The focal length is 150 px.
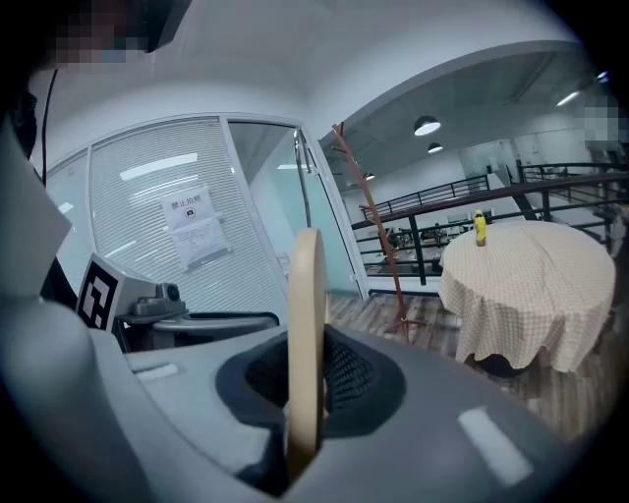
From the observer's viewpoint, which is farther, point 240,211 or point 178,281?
point 240,211

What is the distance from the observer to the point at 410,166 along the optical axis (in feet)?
18.31

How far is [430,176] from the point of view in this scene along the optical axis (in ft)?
17.12

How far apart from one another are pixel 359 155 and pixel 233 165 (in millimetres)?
6450

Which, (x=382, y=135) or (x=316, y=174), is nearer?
(x=316, y=174)

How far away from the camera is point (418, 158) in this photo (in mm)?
4954

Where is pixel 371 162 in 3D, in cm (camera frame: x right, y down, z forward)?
(261.2, -404.4, 605.0)

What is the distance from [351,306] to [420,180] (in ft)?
22.57

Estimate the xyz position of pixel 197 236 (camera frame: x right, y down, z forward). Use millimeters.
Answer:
(-779, -91, 826)

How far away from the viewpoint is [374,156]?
19.088ft

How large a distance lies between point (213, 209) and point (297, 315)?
115.1 centimetres

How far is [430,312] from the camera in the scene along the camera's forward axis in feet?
4.06

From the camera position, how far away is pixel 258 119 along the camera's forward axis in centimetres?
115.4

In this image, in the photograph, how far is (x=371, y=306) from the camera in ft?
5.85

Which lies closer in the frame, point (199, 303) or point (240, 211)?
point (199, 303)

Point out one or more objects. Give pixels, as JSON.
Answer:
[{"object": "hanger", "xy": [307, 323]}, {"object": "checked cloth", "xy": [531, 286]}, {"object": "black railing", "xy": [462, 201]}, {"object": "yellow bottle", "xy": [479, 227]}, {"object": "brown coat rack", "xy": [382, 235]}]

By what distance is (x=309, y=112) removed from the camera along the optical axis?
5.220ft

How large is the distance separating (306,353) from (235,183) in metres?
1.29
